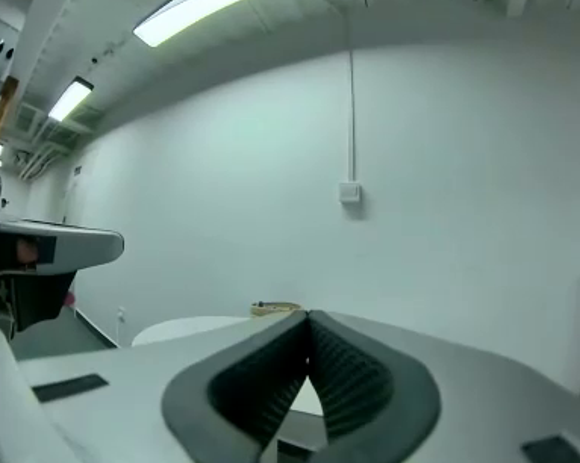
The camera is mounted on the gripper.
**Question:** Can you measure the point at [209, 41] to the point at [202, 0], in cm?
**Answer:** ~67.2 cm

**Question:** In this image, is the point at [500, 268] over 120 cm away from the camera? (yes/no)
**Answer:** No.

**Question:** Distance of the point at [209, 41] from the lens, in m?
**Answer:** 1.369 m, roughly.

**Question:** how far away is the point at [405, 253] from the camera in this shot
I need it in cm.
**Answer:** Roughly 81.2 cm from the viewpoint.

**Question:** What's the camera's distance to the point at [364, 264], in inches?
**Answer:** Maybe 34.6 in.

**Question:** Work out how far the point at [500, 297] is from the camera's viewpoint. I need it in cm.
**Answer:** 63.8 cm, roughly.

